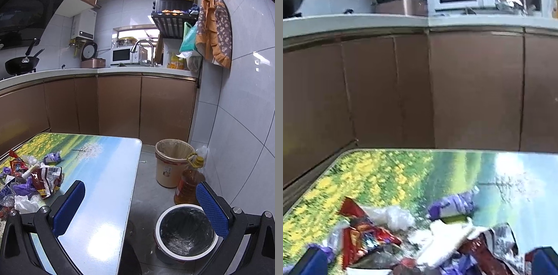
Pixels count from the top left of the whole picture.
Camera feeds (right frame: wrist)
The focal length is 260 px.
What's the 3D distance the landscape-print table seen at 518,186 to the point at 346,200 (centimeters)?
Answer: 29.5 centimeters
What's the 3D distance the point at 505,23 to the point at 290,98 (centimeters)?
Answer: 90.1 centimeters
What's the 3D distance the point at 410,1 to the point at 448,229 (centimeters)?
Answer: 145.6 centimeters
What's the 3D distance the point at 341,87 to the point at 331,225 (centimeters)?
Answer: 45.0 centimeters
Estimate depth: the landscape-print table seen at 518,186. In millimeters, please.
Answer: 424 millimeters
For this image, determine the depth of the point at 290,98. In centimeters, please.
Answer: 55.1 centimeters
